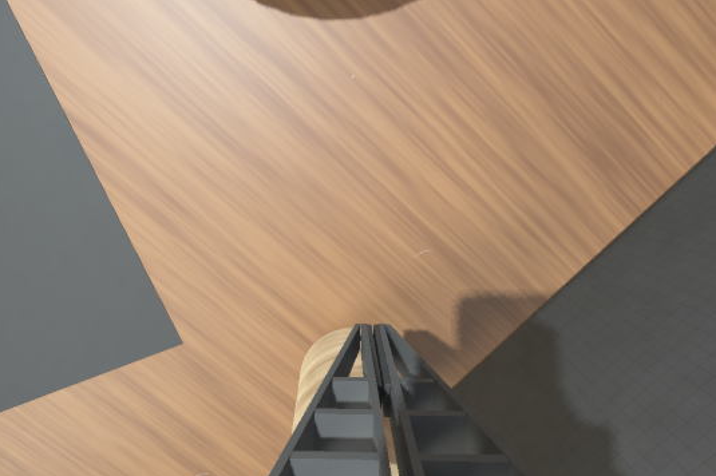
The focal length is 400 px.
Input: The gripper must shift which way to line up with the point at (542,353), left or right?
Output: Right, as far as I can tell.
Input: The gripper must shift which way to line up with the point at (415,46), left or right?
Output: Right, as far as I can tell.
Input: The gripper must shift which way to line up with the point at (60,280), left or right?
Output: Left, as far as I can tell.
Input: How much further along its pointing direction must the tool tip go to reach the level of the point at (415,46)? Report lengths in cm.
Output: Around 6.2 cm to go.
